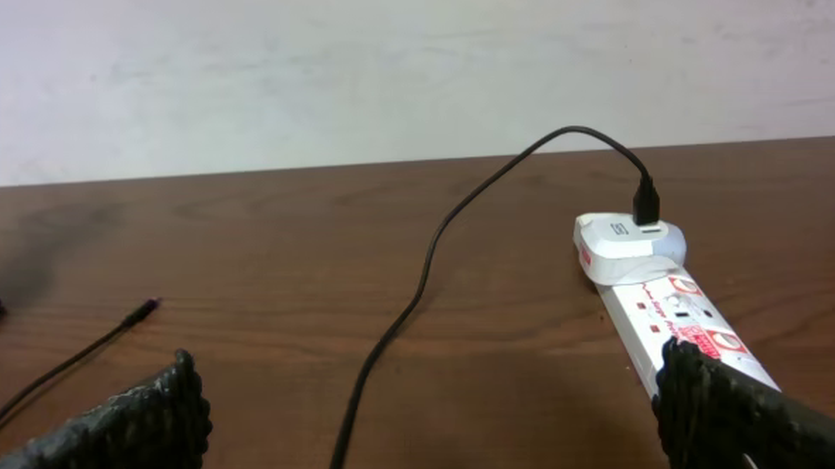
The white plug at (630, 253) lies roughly 266 millimetres from the fingertips.
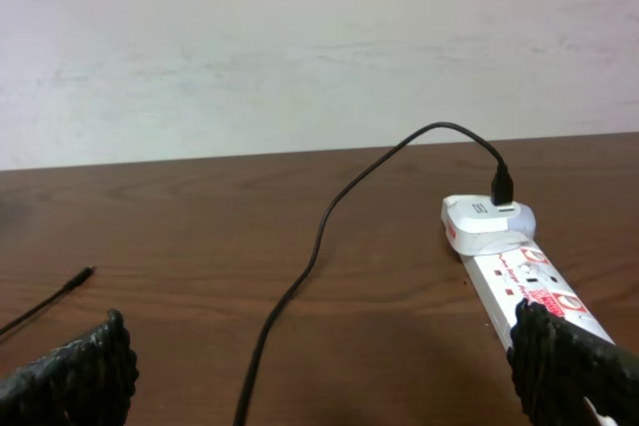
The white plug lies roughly 266 millimetres from the fingertips.
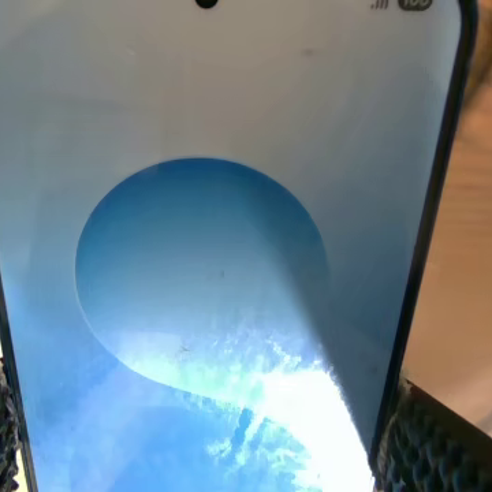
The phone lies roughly 57 millimetres from the fingertips.
